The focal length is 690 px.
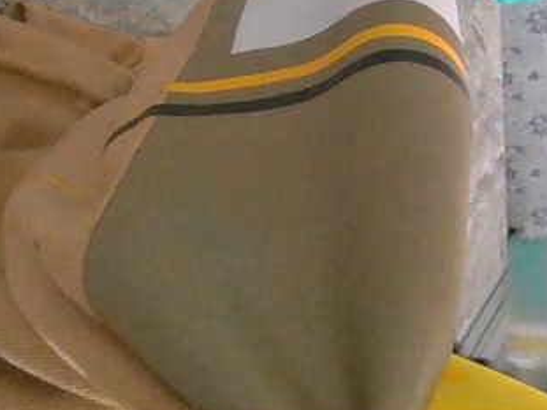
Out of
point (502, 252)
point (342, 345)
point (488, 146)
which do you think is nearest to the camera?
point (342, 345)

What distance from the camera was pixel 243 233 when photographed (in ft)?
0.247

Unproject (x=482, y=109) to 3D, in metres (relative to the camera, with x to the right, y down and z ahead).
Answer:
(0.195, -0.088, 0.620)

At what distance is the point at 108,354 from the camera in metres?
0.076

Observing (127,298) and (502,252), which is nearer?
(127,298)

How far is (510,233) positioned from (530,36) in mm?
247

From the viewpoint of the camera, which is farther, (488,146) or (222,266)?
(488,146)

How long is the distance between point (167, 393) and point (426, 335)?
26mm

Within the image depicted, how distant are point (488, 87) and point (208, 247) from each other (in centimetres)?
59.9

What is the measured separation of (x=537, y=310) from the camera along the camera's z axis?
0.161 metres

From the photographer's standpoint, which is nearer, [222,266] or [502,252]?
[222,266]

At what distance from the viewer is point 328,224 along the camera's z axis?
73 millimetres

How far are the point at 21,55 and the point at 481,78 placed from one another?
0.462m

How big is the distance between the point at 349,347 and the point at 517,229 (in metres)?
0.784

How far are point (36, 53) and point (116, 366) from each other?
7.43 inches

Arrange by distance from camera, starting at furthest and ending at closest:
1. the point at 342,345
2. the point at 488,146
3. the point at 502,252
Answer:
the point at 502,252, the point at 488,146, the point at 342,345

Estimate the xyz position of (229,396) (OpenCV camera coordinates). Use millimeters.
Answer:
(-4, 17, 67)

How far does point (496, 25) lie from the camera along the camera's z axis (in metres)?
0.615

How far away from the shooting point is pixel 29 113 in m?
0.239

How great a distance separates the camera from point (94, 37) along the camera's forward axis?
262mm

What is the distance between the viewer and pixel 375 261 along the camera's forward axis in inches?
2.71

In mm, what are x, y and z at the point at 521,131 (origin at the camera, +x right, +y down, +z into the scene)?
(273, -80, 732)

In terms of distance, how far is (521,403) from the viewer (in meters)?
0.072
